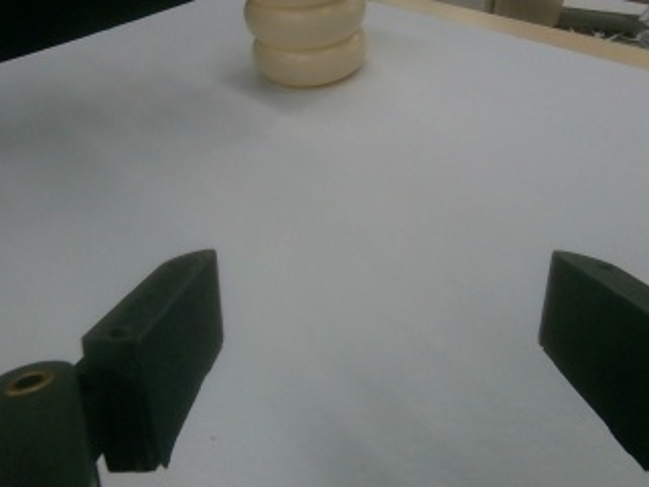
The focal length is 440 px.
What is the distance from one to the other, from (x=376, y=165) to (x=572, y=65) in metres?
0.220

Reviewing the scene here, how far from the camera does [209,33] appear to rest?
0.487 metres

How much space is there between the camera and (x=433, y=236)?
0.247 meters

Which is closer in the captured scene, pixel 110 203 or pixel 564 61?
pixel 110 203

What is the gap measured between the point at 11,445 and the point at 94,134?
35.3 centimetres

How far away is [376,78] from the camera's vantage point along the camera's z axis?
15.15 inches

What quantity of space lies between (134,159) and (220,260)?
13.2 centimetres

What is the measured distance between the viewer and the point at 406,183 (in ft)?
0.921

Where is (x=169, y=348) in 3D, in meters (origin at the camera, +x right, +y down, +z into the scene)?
(-0.026, 0.018, 0.076)

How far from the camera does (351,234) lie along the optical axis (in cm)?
25.3

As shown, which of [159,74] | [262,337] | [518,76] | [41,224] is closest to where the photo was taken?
[262,337]

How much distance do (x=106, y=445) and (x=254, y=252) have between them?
0.183 meters

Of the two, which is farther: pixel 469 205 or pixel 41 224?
pixel 41 224

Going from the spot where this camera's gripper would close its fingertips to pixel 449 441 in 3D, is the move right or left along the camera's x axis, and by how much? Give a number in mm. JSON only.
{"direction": "right", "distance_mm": 36}

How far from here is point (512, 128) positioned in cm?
31.4

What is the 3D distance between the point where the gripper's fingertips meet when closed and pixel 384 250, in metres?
0.133

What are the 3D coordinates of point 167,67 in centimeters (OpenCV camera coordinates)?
(-15.2, -17.0, 43.1)

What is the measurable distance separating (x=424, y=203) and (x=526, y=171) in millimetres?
74

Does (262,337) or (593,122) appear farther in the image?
(593,122)

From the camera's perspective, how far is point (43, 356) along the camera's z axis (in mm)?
214

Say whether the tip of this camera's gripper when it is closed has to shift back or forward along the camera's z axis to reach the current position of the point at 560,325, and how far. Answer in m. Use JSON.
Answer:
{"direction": "back", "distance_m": 0.021}

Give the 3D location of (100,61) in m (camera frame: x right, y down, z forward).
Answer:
(-0.229, -0.186, 0.456)

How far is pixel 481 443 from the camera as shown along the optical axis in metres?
0.169

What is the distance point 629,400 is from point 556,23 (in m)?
2.443

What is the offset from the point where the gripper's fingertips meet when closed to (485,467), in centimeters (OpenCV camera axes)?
(4.8, 7.6, 5.0)

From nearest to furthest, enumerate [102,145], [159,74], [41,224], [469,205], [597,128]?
[469,205]
[41,224]
[597,128]
[102,145]
[159,74]

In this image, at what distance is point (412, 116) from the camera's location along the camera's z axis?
33.5 centimetres
